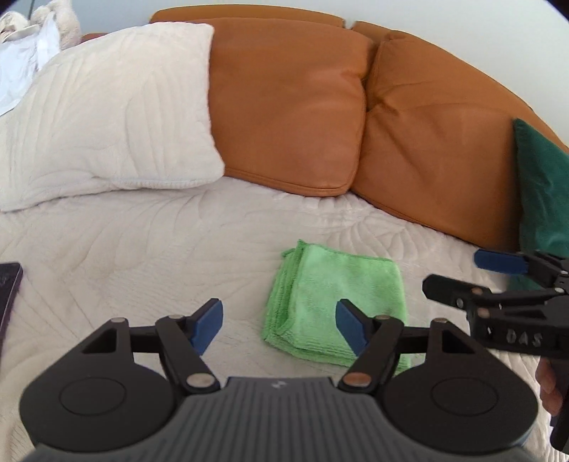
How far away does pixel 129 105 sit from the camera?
266 millimetres

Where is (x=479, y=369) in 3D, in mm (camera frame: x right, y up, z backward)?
(57, -37, -53)

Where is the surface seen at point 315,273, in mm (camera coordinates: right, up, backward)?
(34, -33, -261)

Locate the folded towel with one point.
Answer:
(336, 296)

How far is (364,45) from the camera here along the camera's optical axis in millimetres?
443

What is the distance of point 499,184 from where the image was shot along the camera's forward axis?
0.38 meters

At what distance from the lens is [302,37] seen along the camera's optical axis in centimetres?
43.4

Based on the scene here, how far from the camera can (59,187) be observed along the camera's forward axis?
0.26 meters

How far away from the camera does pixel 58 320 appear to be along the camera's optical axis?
16.4 cm

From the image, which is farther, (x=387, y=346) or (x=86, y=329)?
(x=86, y=329)

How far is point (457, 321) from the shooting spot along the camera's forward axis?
24.9 cm

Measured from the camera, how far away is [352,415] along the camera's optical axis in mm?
47

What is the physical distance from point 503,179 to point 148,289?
60.0 cm

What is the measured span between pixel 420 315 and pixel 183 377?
0.26 metres

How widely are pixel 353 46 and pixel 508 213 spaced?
18.28 inches

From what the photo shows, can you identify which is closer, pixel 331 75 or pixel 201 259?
pixel 201 259

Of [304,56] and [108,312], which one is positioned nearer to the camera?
[108,312]

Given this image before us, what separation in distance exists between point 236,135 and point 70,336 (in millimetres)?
368
